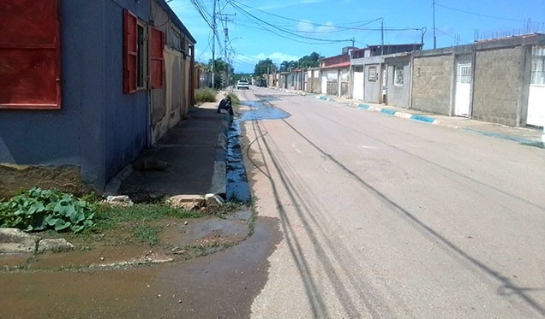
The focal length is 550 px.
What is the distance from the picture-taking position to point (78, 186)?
7.60 m

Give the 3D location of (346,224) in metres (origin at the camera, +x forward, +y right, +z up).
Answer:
(7.26, 0.97, -0.85)

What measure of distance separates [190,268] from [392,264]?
80.7 inches

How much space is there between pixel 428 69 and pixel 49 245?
2836 cm

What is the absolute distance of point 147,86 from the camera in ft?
39.9

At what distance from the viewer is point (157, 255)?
19.3ft

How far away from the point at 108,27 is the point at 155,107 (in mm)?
5846

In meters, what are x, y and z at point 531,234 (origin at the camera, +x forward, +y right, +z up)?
(6.78, 3.17, -0.92)

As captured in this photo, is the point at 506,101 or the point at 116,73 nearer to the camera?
the point at 116,73

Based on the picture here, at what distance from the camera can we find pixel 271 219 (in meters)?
7.59

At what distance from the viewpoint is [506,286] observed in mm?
5094

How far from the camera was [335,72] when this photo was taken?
63.4 m

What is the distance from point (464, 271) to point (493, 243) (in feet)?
3.76

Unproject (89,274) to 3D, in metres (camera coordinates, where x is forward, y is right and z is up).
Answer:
(5.27, -1.74, -1.10)

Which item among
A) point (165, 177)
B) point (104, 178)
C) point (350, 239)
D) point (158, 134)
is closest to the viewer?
point (350, 239)

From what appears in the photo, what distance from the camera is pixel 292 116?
92.9 ft

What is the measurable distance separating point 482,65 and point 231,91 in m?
51.8

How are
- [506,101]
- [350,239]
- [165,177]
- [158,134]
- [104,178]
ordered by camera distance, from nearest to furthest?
[350,239] → [104,178] → [165,177] → [158,134] → [506,101]

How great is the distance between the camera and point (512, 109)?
21.6 metres

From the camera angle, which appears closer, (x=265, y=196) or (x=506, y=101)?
(x=265, y=196)

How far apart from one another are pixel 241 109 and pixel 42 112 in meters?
27.6

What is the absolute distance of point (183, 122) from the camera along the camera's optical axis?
20.5 m
